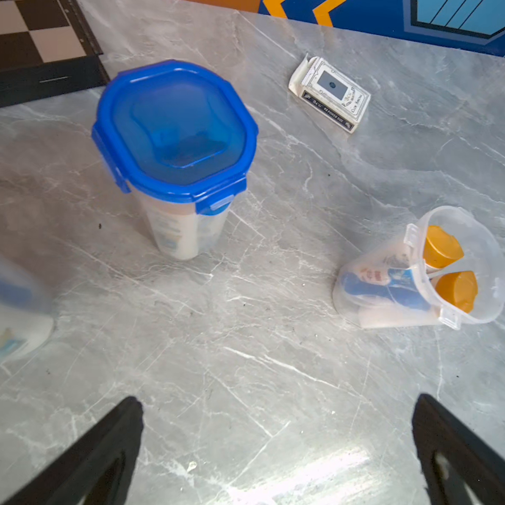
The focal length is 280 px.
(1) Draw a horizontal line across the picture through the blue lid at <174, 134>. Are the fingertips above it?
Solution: no
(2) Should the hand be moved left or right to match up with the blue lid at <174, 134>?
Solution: left
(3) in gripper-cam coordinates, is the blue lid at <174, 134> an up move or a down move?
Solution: up
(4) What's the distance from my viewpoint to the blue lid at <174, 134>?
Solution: 158 millimeters
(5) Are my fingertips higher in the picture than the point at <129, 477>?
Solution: yes
